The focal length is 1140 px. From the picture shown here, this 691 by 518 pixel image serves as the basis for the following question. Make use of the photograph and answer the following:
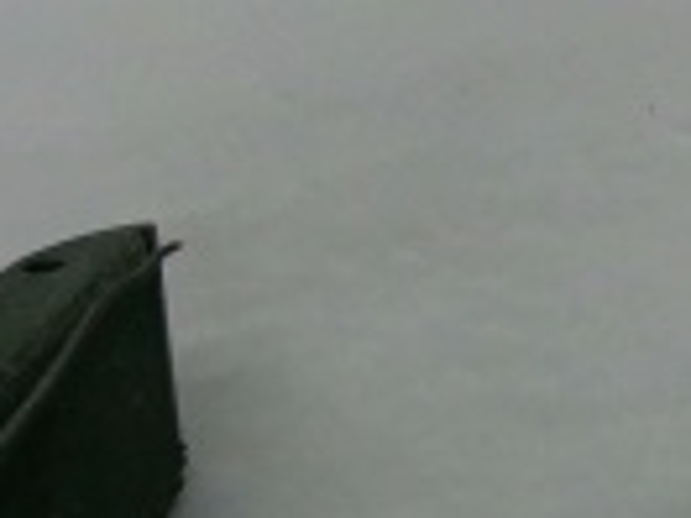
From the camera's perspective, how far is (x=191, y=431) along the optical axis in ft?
0.35

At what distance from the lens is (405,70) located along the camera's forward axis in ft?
0.40

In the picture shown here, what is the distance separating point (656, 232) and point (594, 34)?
0.03 metres

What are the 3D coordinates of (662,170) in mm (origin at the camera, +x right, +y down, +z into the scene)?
(32, -9, 112)

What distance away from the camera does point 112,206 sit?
11.9 cm

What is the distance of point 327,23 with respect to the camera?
0.412 ft

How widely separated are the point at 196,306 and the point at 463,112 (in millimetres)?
33

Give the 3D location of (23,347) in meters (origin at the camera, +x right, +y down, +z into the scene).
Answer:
(-0.019, 0.005, 0.074)

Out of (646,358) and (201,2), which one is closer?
(646,358)

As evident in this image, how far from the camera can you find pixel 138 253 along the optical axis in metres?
0.09

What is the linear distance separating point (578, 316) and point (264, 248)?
0.03 meters

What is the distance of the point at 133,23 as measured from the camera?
0.422 feet

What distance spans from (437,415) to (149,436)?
0.094 feet

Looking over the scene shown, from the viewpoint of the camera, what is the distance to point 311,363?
10.8cm

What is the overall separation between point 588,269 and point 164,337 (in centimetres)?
4.2

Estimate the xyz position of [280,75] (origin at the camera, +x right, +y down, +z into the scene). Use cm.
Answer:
(-0.7, -2.0, 12.3)

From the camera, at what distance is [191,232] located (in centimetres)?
11.6

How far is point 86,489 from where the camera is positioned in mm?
78

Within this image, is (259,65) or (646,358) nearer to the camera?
(646,358)
